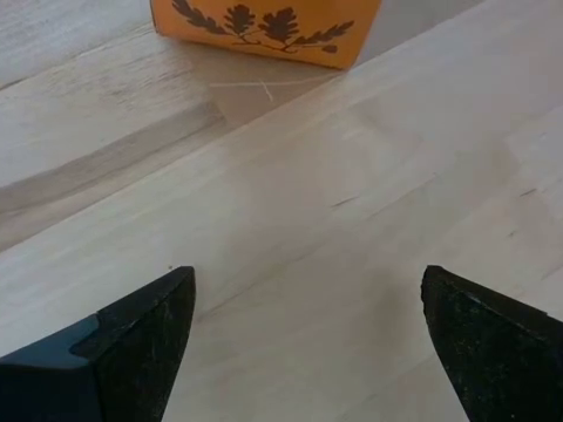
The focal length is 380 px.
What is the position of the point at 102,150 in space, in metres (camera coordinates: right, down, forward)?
(-0.059, -0.020, 0.123)

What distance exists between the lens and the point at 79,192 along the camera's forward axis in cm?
12.0

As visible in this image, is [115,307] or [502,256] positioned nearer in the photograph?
[115,307]

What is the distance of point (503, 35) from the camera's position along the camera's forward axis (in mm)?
148

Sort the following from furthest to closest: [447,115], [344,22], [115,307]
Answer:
[447,115] → [344,22] → [115,307]

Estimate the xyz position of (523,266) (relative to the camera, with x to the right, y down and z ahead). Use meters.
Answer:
(0.084, 0.019, 0.133)

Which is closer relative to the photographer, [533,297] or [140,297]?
[140,297]

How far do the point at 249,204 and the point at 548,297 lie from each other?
4.25 inches

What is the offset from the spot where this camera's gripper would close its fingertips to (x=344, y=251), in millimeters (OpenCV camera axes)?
(14, -7, 17)

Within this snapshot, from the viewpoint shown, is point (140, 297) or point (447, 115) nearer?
point (140, 297)

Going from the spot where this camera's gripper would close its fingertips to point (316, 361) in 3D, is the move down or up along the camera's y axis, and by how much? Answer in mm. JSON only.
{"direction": "down", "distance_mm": 27}

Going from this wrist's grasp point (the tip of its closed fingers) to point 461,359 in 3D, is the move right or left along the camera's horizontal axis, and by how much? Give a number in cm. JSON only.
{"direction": "right", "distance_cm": 3.5}

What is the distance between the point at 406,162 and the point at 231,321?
81mm

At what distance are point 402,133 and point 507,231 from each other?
1.98 inches

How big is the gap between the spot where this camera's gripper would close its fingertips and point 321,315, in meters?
0.020

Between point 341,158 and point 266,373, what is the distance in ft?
0.245

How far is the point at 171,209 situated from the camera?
12.3cm

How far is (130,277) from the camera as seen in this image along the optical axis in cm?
11.8

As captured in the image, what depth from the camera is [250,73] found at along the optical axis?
5.26 inches

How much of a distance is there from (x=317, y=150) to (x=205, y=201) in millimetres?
42

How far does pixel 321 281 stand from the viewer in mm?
124

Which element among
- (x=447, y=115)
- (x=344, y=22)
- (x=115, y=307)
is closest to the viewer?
(x=115, y=307)

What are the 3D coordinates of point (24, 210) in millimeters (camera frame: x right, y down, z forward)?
(-82, 0, 117)

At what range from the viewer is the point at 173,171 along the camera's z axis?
0.409 ft

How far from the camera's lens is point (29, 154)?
0.394 feet

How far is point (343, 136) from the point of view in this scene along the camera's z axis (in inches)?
5.26

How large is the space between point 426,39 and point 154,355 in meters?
0.141
